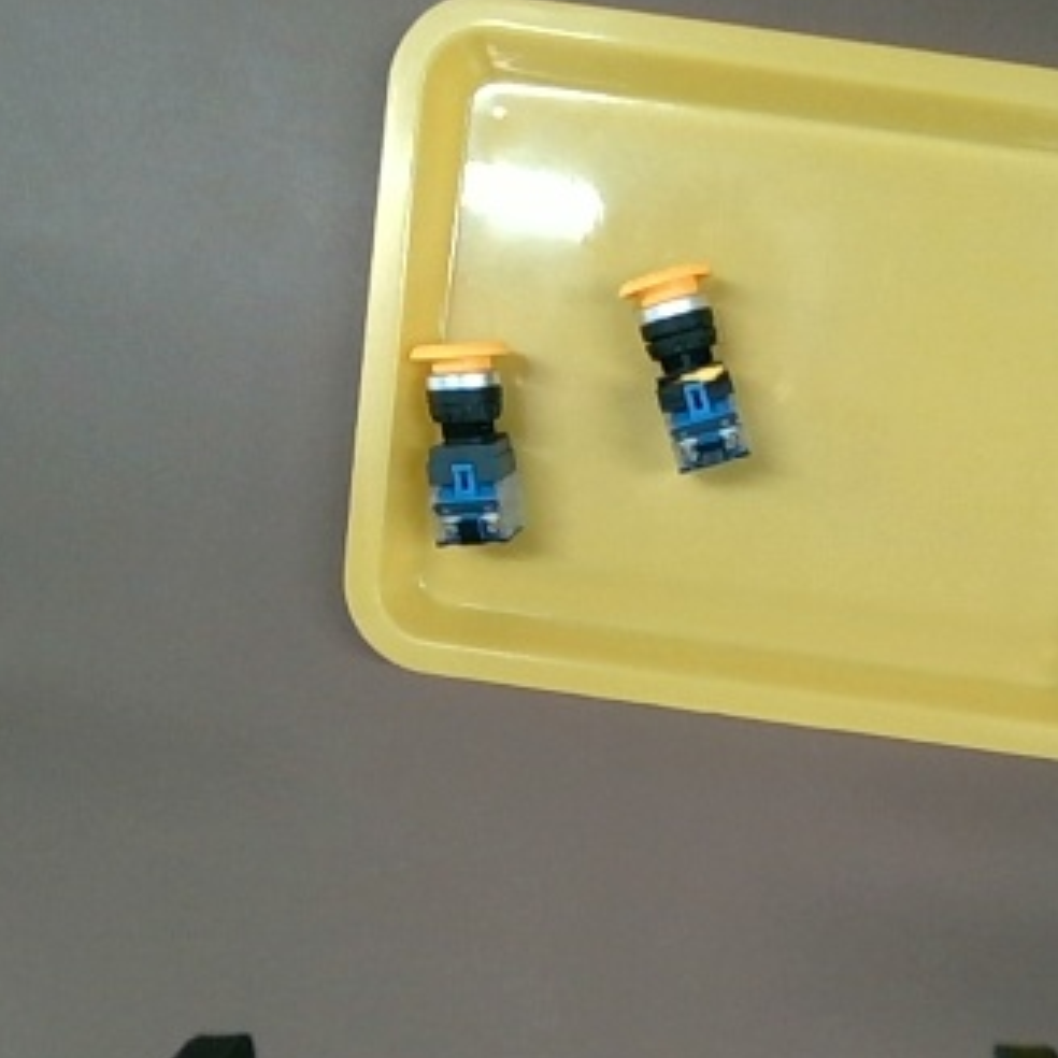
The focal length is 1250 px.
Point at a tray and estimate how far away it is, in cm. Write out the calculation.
Position in the image: (1033, 388)
Endpoints: (740, 715), (833, 41)
Apparent span = √((833 − 740)² + (715 − 41)²) = 680 px
True span ≈ 26.7 cm
Depth = focal length × true span ÷ apparent span = 1250 × 26.7 ÷ 680 = 49.1 cm
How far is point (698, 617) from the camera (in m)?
0.53
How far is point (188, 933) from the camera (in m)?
0.56
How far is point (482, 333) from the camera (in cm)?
51.8
